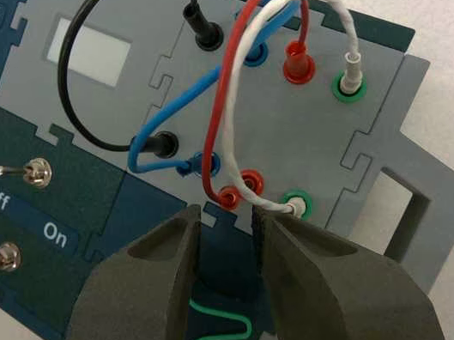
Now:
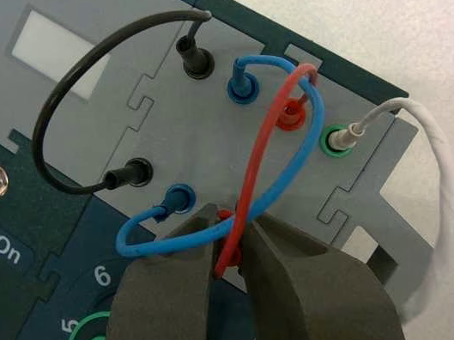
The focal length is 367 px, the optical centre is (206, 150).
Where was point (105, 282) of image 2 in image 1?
hidden
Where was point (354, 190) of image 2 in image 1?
[374, 131]
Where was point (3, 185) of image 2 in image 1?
[47, 175]
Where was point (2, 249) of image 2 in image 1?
[50, 235]
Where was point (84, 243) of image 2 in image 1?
[122, 219]
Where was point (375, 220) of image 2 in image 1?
[401, 159]
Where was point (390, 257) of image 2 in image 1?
[424, 197]
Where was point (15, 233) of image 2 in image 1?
[61, 218]
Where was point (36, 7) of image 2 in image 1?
[64, 14]
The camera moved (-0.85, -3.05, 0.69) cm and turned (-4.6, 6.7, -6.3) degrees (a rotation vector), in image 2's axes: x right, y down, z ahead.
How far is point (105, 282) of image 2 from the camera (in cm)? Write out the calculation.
Same point in image 1: hidden, so can't triangulate
Estimated depth ~ 17.5 cm
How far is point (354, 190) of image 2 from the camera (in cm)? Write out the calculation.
Same point in image 1: (374, 131)
Lens distortion: small
Corrected for the turn = (374, 131) rotated by (4.6, -6.7, 6.3) degrees = (328, 118)
Shift in y = 118 - 190 = -72 px
Pixels from centre = 118 - 150 = -32 px
Depth = (focal length * move down - pixels from centre * move ahead) / shift = (367 * (-3.05) - (-32) * 0.69) / (-72) = (-1119.35 - (-22.08)) / (-72) = -1097.27 / (-72) = 15.2 cm
